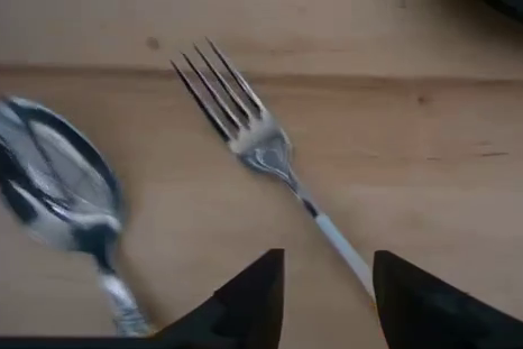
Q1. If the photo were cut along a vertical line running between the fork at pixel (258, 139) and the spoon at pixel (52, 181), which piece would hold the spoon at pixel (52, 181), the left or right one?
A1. left

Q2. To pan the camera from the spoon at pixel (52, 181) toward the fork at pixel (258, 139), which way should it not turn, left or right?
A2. left

